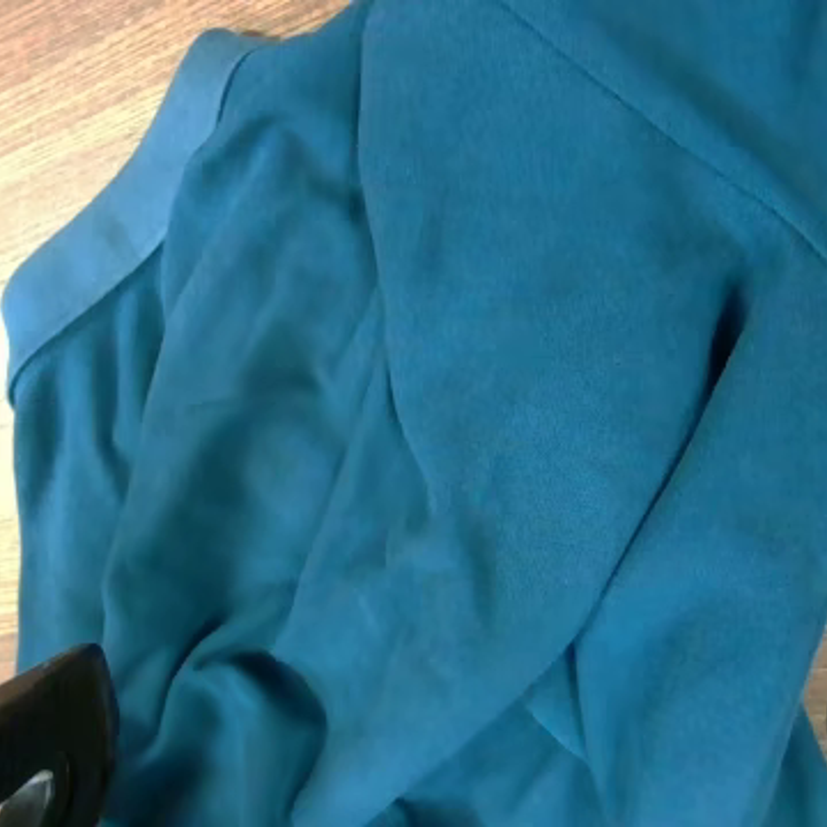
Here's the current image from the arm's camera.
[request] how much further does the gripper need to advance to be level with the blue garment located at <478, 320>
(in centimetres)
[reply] 17.7
